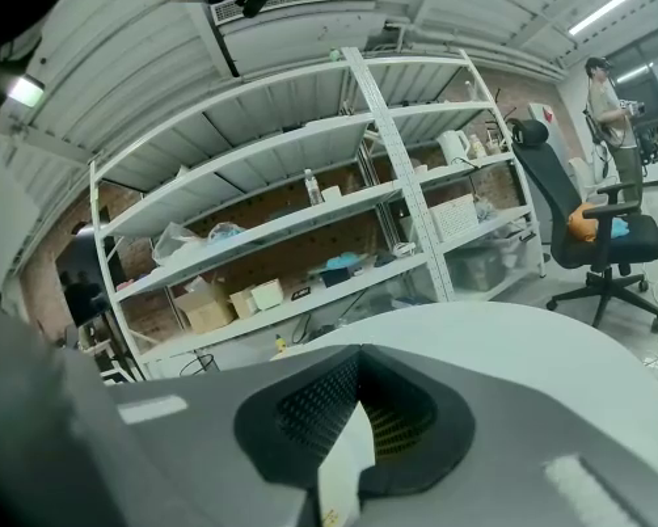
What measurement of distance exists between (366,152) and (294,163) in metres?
0.597

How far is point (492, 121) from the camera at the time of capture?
1195 mm

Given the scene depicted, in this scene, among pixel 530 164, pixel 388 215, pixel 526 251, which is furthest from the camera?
pixel 388 215

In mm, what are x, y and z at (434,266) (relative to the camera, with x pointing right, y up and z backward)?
(556, -23, -957)

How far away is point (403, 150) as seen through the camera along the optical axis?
903 mm

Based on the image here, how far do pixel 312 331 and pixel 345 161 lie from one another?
1.343 metres

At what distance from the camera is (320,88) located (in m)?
1.033

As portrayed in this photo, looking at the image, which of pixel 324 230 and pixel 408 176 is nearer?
pixel 408 176

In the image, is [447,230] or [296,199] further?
[296,199]

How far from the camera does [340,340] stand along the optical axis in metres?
0.372

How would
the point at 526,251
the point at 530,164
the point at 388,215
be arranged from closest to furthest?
1. the point at 530,164
2. the point at 526,251
3. the point at 388,215

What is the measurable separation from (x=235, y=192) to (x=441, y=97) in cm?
205.5

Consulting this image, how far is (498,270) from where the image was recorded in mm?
975

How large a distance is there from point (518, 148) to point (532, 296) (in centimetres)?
97.4

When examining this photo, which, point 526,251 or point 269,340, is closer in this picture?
point 526,251

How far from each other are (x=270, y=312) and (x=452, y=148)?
4.826 feet

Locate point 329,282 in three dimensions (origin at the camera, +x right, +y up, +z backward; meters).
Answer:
(0.002, -0.101, -1.055)

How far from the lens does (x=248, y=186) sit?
1.368 metres

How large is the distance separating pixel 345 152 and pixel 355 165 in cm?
24.0

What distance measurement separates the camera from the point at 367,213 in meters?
1.544

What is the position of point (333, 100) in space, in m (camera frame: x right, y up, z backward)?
(-0.006, 1.189, -1.193)

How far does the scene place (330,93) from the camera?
3.653 feet

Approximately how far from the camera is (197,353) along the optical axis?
155.8 cm
